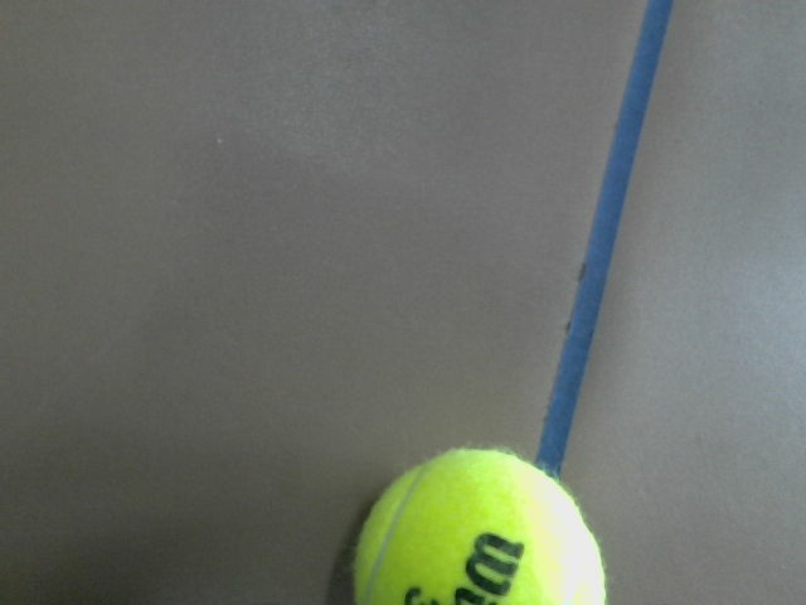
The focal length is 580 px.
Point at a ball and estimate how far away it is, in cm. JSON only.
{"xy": [474, 528], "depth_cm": 13.9}
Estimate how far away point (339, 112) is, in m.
0.193
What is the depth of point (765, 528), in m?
0.226
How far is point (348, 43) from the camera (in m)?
0.194
